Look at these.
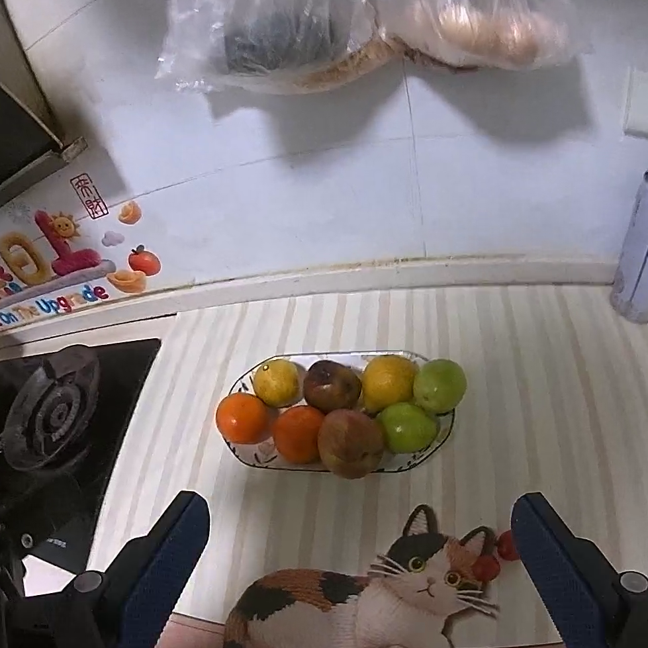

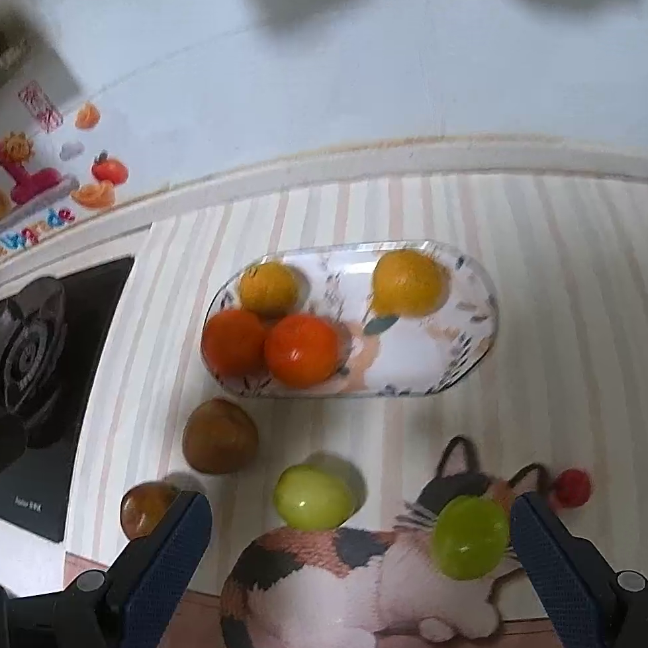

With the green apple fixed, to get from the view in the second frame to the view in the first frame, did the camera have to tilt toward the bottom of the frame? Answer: Yes.
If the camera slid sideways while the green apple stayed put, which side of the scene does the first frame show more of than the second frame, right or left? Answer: Left.
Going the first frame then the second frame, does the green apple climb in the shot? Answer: No.
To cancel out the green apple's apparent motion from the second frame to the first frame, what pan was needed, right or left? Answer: Right.
